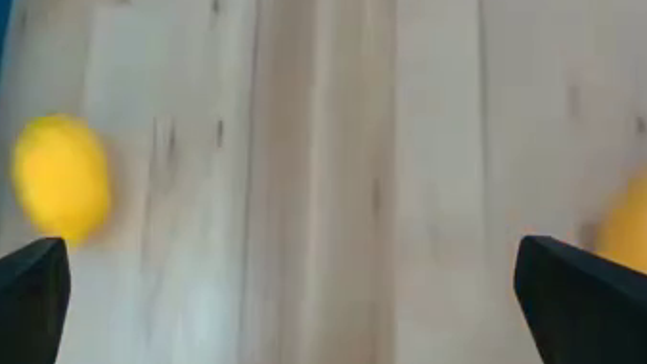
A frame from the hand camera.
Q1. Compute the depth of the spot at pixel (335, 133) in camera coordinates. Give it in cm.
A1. 33.4 centimeters

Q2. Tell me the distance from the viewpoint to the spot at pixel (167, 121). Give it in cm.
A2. 33.5 centimeters

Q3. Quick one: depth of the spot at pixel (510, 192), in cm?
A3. 32.7 centimeters

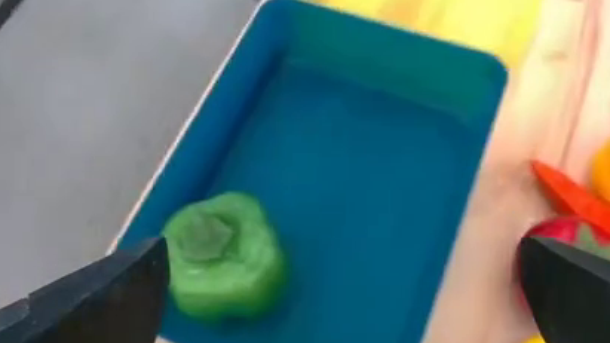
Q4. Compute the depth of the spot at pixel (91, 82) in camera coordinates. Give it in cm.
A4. 148.9 centimeters

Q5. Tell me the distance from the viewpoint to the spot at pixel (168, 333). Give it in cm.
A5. 32.8 centimeters

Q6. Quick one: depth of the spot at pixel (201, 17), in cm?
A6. 156.7 centimeters

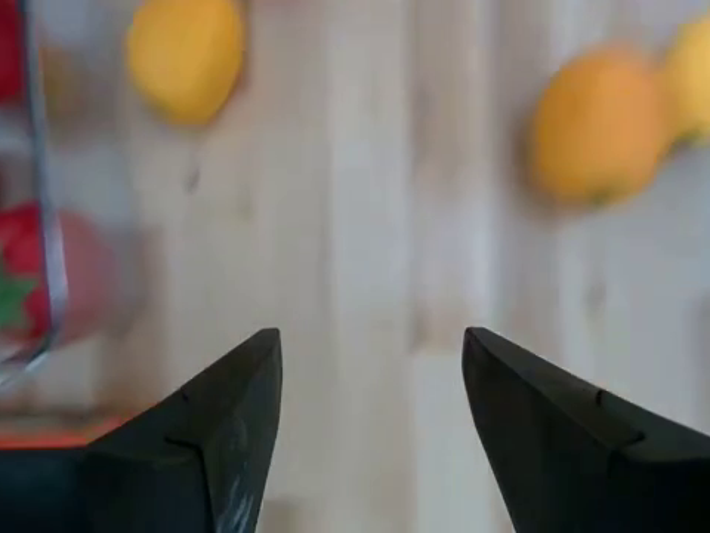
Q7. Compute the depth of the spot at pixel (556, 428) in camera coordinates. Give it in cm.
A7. 7.2 centimeters

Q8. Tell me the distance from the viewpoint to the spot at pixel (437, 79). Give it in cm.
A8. 27.4 centimeters

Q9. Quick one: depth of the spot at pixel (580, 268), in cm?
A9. 26.6 centimeters

